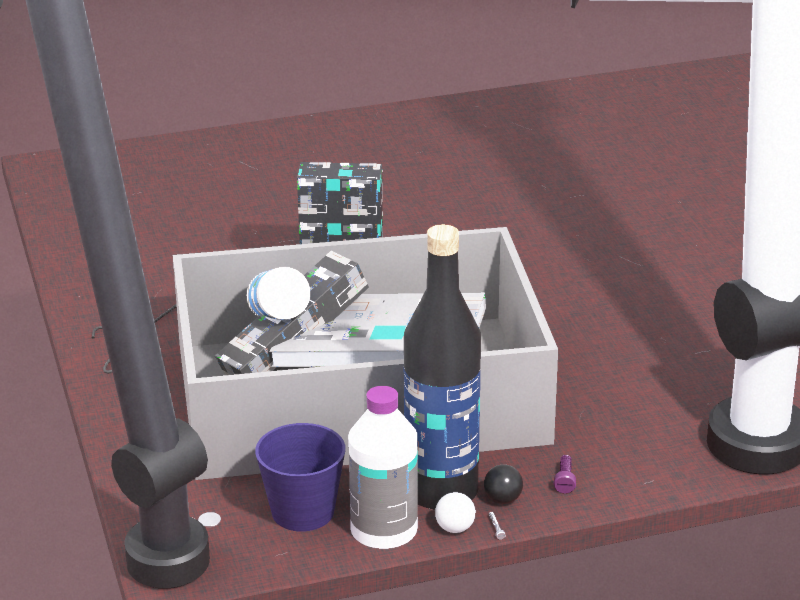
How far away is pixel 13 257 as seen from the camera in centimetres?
409.7

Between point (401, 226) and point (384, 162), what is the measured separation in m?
0.177

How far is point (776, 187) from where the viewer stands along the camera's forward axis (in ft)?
6.125

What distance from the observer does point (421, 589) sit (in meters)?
3.170

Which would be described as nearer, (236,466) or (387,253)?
(236,466)

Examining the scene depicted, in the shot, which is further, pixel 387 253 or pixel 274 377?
pixel 387 253

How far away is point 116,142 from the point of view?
2662 mm

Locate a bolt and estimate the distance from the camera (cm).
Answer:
(565, 476), 196.9 cm

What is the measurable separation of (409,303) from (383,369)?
0.175 metres

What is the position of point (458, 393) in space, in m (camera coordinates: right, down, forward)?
(0.057, 0.091, 1.888)

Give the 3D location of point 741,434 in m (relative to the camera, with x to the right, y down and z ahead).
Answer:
(0.354, 0.139, 2.008)

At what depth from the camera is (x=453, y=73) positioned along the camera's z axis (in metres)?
4.867

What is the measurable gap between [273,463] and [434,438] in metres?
0.168

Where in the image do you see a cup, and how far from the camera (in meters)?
(301, 473), 1.971 meters

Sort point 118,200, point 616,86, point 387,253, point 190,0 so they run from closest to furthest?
point 118,200 → point 387,253 → point 616,86 → point 190,0

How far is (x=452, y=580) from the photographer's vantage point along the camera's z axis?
318.9 cm

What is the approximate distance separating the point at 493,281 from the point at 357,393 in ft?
1.046

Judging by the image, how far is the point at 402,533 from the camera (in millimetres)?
1905

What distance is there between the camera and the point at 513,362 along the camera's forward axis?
6.533 feet
